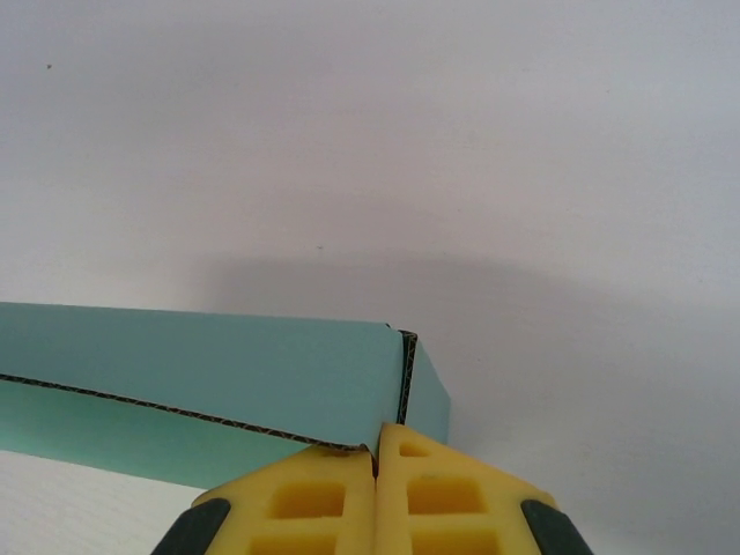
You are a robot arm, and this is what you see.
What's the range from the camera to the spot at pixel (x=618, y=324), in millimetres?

190

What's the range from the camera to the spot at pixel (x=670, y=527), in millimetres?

159

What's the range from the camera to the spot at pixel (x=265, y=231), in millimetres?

256

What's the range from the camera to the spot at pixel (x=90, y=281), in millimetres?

276

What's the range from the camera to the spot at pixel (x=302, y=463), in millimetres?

75

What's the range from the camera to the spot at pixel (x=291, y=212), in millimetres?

257

